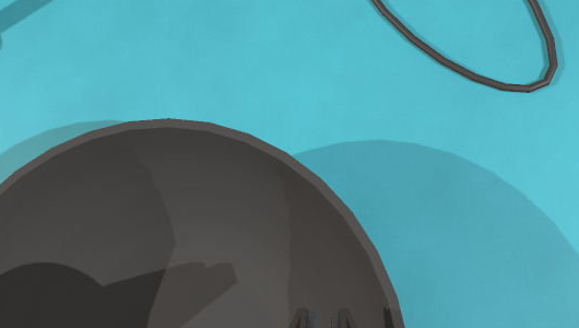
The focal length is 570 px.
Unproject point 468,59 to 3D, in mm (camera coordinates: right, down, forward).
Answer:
(73, -42, 224)

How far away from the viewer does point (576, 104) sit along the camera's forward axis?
0.213m

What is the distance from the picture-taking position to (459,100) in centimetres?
22.2

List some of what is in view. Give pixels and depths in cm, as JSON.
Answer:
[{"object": "bowl", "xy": [150, 271], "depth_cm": 22.7}]

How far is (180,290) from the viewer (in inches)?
8.81

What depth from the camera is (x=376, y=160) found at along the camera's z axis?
0.733 feet

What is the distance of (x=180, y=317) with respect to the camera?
22.2 cm

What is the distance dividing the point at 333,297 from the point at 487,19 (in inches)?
5.02

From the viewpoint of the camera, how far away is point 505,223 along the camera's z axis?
8.26 inches

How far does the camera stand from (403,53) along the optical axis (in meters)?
0.230

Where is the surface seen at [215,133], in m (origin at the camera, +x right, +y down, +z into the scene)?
(-0.024, -0.010, 0.184)

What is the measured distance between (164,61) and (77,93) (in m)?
0.041

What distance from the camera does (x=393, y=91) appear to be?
228 millimetres
